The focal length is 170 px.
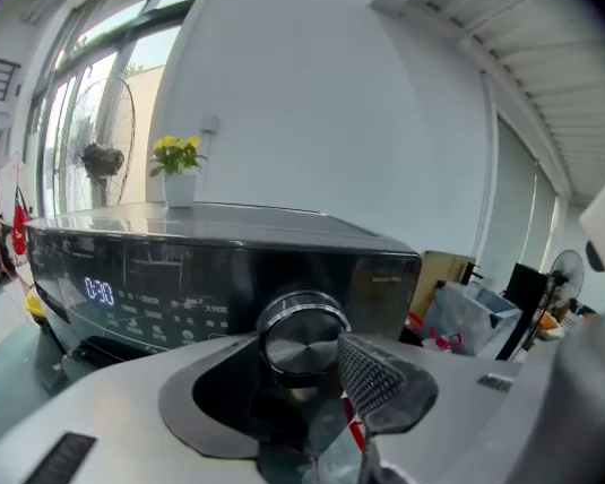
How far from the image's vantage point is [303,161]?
31.92 inches

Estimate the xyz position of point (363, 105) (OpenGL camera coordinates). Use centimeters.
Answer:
(32.9, 73.6, -76.3)

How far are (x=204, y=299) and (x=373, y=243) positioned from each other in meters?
0.137

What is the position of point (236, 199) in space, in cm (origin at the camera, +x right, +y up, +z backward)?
(-33.0, 21.8, -82.0)

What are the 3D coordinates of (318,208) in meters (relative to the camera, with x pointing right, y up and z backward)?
(0.082, 0.173, -0.873)

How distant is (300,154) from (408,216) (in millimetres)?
715

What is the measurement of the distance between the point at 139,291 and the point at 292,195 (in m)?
0.804

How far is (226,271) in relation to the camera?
10.0 cm

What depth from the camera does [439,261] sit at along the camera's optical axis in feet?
3.308

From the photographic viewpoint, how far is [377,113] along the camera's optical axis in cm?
77.8

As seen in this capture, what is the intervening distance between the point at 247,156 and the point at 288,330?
2.855 feet

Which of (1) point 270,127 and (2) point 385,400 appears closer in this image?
(2) point 385,400

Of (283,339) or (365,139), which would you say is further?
(365,139)

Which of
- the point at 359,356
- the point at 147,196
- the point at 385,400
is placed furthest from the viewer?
the point at 147,196

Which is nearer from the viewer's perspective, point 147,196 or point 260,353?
point 260,353

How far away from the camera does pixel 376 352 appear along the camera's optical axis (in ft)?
0.261

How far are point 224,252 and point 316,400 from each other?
0.173 m

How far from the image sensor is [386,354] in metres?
0.074

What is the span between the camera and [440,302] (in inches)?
38.54

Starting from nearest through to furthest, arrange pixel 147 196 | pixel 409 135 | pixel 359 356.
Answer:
1. pixel 359 356
2. pixel 147 196
3. pixel 409 135

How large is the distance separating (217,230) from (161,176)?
3.244 ft

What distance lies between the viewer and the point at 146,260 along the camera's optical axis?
89 millimetres

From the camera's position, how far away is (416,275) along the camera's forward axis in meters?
0.131
